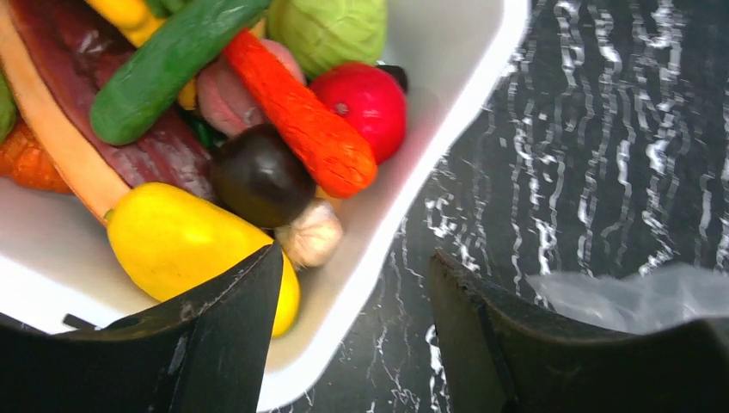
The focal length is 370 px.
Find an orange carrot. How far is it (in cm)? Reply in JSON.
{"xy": [333, 151], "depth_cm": 20.4}
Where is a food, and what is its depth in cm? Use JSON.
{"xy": [180, 240], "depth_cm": 19.5}
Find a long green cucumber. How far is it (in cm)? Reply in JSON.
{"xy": [186, 43], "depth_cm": 19.0}
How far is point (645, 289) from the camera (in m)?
0.459
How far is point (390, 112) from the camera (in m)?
0.234
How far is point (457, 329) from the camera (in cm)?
10.0
